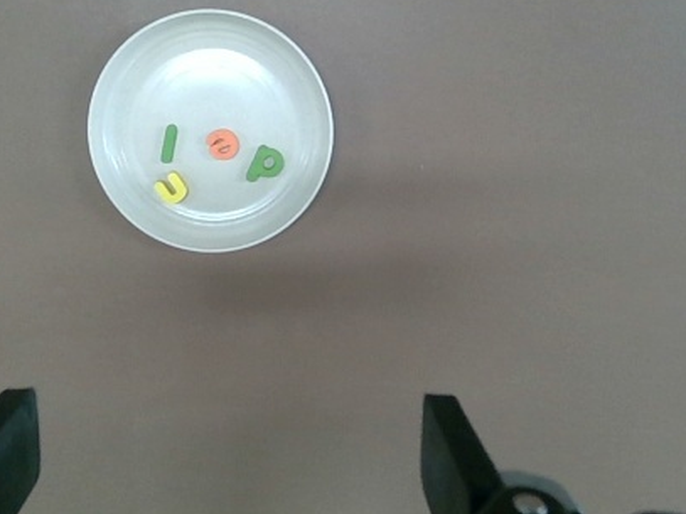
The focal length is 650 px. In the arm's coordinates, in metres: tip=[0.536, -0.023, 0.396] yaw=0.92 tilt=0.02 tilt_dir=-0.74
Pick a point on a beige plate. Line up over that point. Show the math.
Beige plate: at (292, 83)
Going straight down, the gripper lands at: (262, 175)
Error right in the picture ≈ 0.025 m
Error up in the picture ≈ 0.077 m
Picture right, in the arm's axes = (cos(yaw), sin(yaw)) = (cos(0.92), sin(0.92)) = (0.606, 0.796)
Picture up, in the arm's axes = (-sin(yaw), cos(yaw)) = (-0.796, 0.606)
Move = error right × picture right + error up × picture up = 0.025 × (0.606, 0.796) + 0.077 × (-0.796, 0.606) = (-0.046, 0.067) m
Goal = tip + move = (0.536, -0.023) + (-0.046, 0.067) = (0.490, 0.044) m
Length of the move = √((-0.046)² + 0.067²) = 0.081 m
Lined up already (within 0.02 m)? 0.081 ≥ 0.02, so no
